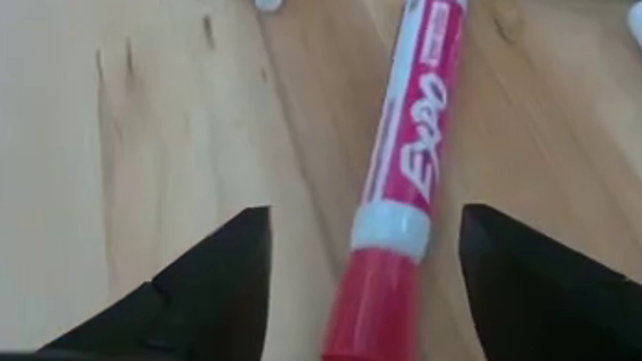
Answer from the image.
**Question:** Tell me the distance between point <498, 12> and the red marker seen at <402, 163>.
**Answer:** 7.2cm.

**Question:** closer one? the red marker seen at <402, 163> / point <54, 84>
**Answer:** The red marker seen at <402, 163>.

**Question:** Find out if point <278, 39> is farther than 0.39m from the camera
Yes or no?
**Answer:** No.

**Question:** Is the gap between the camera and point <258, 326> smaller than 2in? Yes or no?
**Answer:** No.

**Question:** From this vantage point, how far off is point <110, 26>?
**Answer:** 19.7cm.

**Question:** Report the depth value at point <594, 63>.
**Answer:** 16.3cm.

